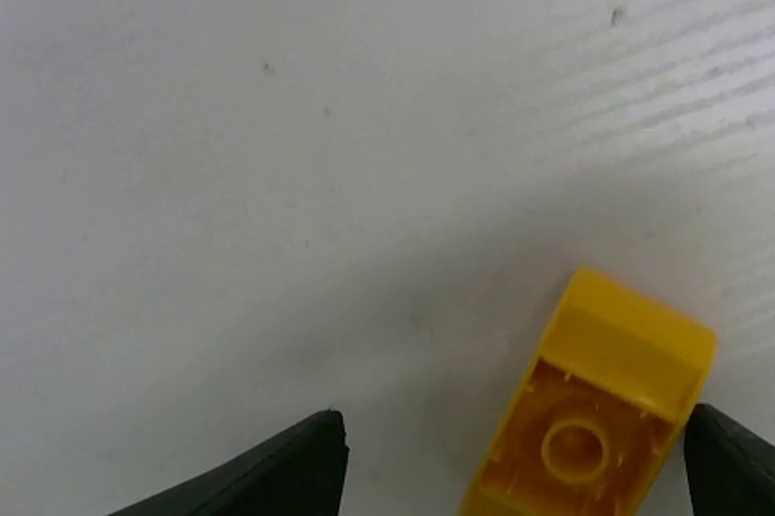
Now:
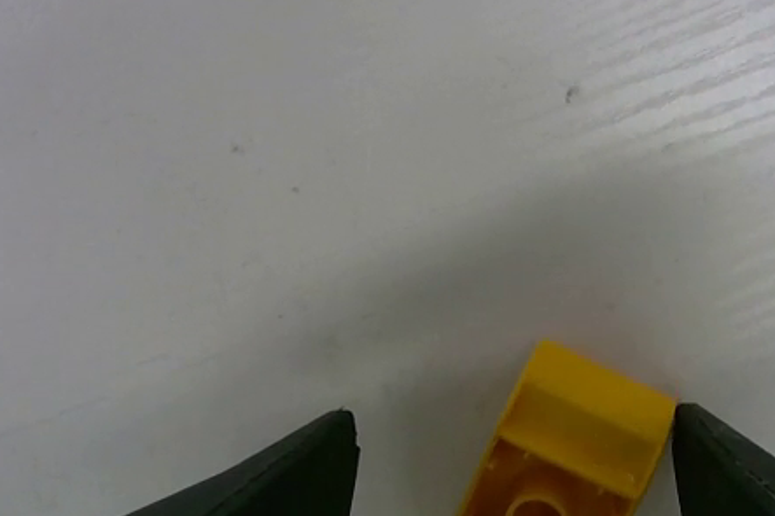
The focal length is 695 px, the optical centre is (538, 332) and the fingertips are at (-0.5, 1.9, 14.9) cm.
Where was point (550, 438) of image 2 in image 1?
[591, 359]
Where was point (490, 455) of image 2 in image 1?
[530, 378]
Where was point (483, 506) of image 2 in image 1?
[519, 433]
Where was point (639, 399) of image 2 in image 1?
[680, 328]
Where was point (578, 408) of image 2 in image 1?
[620, 331]
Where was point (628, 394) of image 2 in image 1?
[669, 322]
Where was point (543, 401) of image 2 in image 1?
[585, 322]
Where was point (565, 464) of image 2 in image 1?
[608, 386]
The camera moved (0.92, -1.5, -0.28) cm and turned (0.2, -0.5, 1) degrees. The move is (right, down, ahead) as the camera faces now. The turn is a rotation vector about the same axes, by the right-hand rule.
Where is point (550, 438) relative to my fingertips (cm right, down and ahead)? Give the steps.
Same point in image 1: (591, 359)
Lens distortion: small
Without the rotation = (591, 359) rotated by (-0.2, 0.5, -1) degrees = (598, 360)
Parallax in y = 360 − 438 = -78 px
Pixels from centre = 360 − 332 = 28 px
Depth = (focal length × move down − pixels from centre × move ahead) ÷ parallax = (695 × (-1.5) − 28 × (-0.28)) ÷ (-78) = (-1042.5 − (-7.84)) ÷ (-78) = -1034.66 ÷ (-78) = 13.3 cm
Right of the camera = (x − centre x) × depth ÷ focal length = (550 − 538) × 13.3 ÷ 695 = 0.2 cm
Down from the camera = (y − centre y) × depth ÷ focal length = (438 − 332) × 13.3 ÷ 695 = 2.0 cm
From the fingertips = (right, down, depth) − fingertips = (0.2, 2.0, 13.3) − (-0.5, 1.9, 14.9) = (0.7, 0.1, -1.6) cm
Is that point where the fingertips would close? maybe
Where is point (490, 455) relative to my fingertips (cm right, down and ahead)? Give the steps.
Same point in image 1: (530, 378)
Lens distortion: small
Without the rotation = (530, 378) rotated by (-0.2, 0.5, -1) degrees = (537, 381)
Parallax in y = 381 − 455 = -74 px
Pixels from centre = 381 − 332 = 49 px
Depth = (focal length × move down − pixels from centre × move ahead) ÷ parallax = (695 × (-1.5) − 49 × (-0.28)) ÷ (-74) = (-1042.5 − (-13.72)) ÷ (-74) = -1028.78 ÷ (-74) = 13.9 cm
Right of the camera = (x − centre x) × depth ÷ focal length = (490 − 538) × 13.9 ÷ 695 = -1.0 cm
Down from the camera = (y − centre y) × depth ÷ focal length = (455 − 332) × 13.9 ÷ 695 = 2.5 cm
From the fingertips = (right, down, depth) − fingertips = (-1.0, 2.5, 13.9) − (-0.5, 1.9, 14.9) = (-0.5, 0.6, -1.0) cm
Is that point where the fingertips would close? yes
